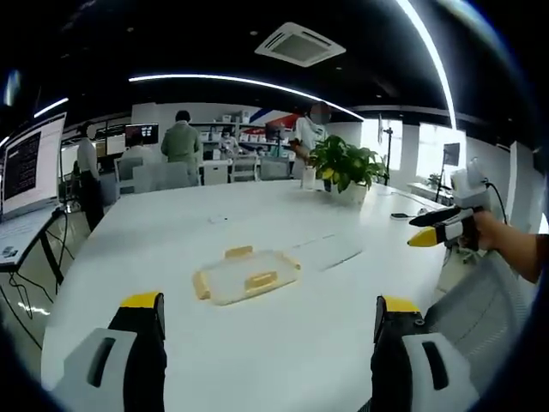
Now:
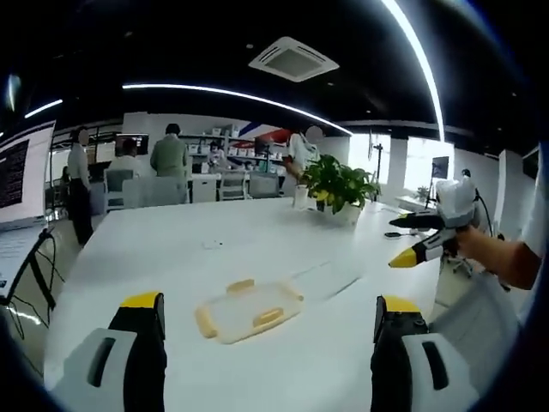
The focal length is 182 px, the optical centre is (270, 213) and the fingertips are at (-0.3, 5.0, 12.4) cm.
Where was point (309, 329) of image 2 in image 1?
[303, 295]
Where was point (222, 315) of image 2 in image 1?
[218, 279]
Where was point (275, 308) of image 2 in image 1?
[270, 272]
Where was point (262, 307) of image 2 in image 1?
[258, 273]
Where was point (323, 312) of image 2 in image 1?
[320, 281]
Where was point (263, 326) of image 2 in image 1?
[257, 289]
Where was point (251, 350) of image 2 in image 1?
[243, 312]
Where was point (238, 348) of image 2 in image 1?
[231, 310]
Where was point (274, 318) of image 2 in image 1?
[268, 282]
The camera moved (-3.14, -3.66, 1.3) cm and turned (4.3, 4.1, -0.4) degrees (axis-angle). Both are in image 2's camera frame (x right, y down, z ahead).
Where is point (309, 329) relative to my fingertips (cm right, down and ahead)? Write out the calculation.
Match in image 1: (303, 295)
Lens distortion: too large to triangulate
Estimated depth ≈ 26.3 cm
Right of the camera ≈ 6.6 cm
Down from the camera ≈ 20.0 cm
From the fingertips = (right, down, depth) − fingertips = (6.6, 20.0, 26.3) − (-0.3, 5.0, 12.4) = (6.9, 15.0, 13.9) cm
Between the fingers? no
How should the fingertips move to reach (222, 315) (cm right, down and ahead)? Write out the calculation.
Match in image 1: (218, 279)
Lens distortion: too large to triangulate
Estimated depth ≈ 28.0 cm
Right of the camera ≈ -8.6 cm
Down from the camera ≈ 18.3 cm
From the fingertips = (right, down, depth) − fingertips = (-8.6, 18.3, 28.0) − (-0.3, 5.0, 12.4) = (-8.3, 13.3, 15.6) cm
Between the fingers? no
